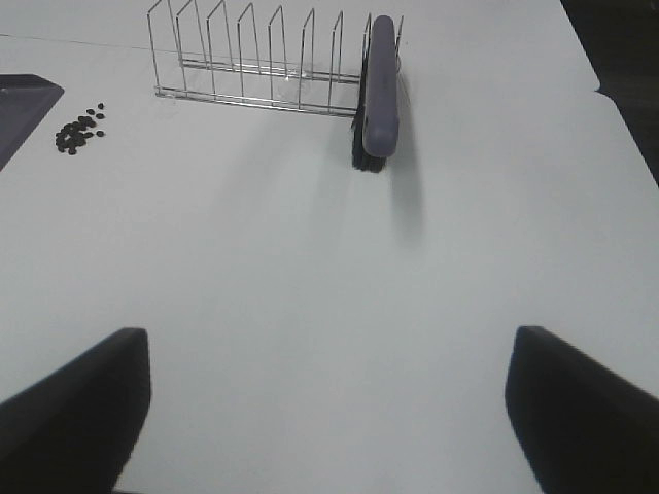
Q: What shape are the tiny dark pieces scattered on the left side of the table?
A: They are small and roundish to oval.
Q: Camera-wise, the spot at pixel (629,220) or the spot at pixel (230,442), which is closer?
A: the spot at pixel (230,442)
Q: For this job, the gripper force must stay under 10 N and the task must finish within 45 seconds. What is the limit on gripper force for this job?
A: The gripper force must stay under 10 N.
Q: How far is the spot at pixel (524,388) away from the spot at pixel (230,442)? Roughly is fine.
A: 29 centimetres
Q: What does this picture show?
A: A white table holds a metal wire rack with a dark brush against it, a scatter of small dark pieces and part of a dark flat object at the left, with two black gripper fingers in the foreground.
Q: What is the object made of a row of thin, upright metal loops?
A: A wire rack
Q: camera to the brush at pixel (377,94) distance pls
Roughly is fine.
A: 44 centimetres
